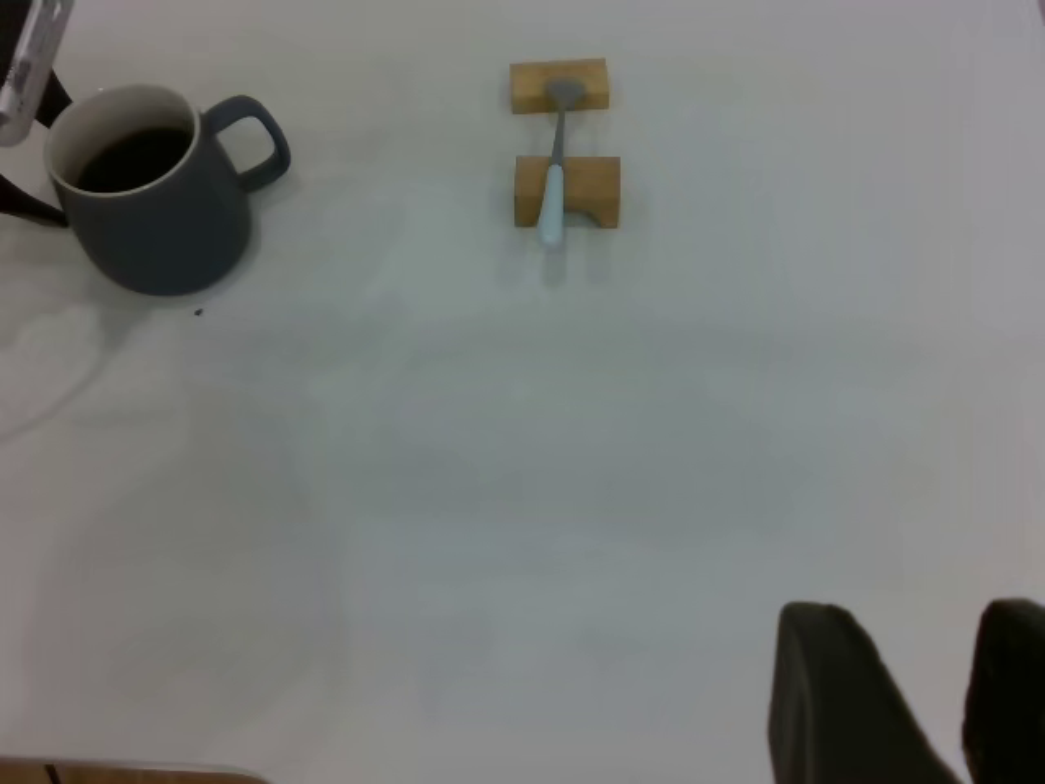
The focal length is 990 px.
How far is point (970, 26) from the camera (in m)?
0.66
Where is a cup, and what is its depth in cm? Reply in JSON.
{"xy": [168, 236], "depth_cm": 52.9}
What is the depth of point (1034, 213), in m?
0.59
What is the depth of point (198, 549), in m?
0.49
